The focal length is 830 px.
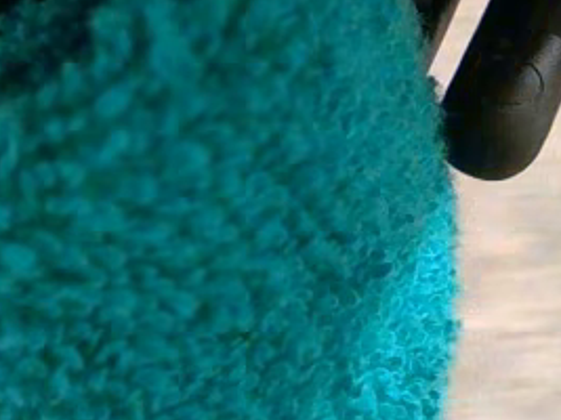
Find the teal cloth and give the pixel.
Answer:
[76, 353]

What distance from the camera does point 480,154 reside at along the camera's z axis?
26.7 centimetres

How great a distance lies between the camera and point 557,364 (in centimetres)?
46.3

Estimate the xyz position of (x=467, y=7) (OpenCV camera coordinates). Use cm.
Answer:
(11.2, -12.2, 49.7)

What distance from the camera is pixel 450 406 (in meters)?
0.460

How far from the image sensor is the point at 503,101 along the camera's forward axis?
0.848 ft

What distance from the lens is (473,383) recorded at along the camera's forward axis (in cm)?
46.2

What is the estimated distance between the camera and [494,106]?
25.9 centimetres

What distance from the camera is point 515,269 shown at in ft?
1.547

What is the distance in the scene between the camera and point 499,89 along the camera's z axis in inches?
10.18
